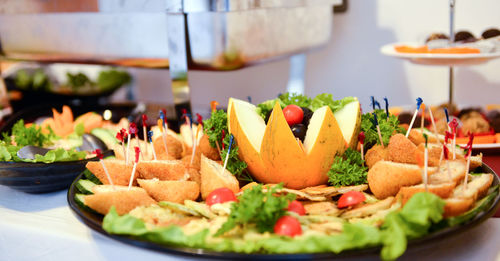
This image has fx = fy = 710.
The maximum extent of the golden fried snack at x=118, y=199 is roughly 69 mm.
